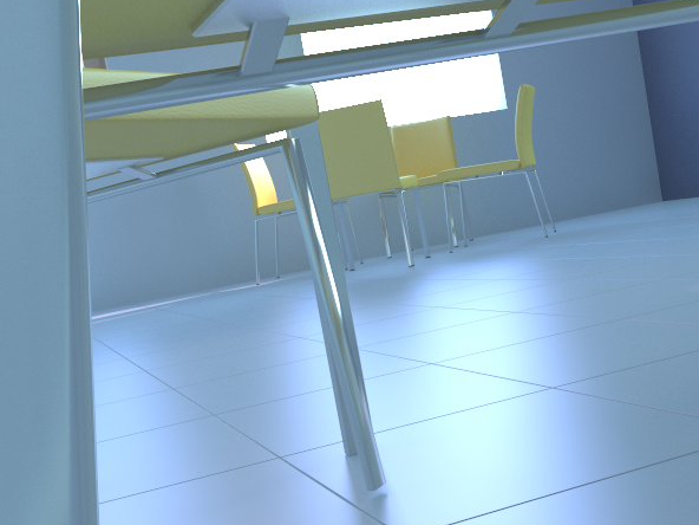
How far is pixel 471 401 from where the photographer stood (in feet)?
4.22

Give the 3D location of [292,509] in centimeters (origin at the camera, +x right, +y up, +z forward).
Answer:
(-5, -22, 95)

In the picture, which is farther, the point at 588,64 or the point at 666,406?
the point at 588,64

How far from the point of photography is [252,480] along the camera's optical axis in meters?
1.08

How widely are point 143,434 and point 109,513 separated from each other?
431 millimetres

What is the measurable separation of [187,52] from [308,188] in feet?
16.0

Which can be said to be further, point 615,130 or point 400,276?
point 615,130

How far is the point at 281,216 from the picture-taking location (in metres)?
5.42

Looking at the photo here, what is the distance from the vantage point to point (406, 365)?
5.49ft

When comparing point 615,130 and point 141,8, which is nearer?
point 141,8

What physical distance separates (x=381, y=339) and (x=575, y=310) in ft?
1.26

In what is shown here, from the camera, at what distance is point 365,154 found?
14.4 ft

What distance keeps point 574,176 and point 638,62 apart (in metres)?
0.85

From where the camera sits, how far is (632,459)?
0.90m

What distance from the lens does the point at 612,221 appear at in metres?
5.12

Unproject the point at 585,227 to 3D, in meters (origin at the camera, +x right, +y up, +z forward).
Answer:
(1.14, 0.17, 5.02)

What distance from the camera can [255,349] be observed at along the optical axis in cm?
231

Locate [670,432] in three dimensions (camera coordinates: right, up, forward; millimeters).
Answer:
(301, -159, 967)

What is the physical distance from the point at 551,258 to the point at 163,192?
2.73m

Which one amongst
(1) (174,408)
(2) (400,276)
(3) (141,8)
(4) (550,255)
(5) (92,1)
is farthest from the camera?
(2) (400,276)

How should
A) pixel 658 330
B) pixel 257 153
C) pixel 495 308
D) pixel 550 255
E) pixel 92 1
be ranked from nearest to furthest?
pixel 92 1
pixel 257 153
pixel 658 330
pixel 495 308
pixel 550 255

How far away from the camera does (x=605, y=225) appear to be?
4902mm

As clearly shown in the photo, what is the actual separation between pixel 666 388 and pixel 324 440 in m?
0.40
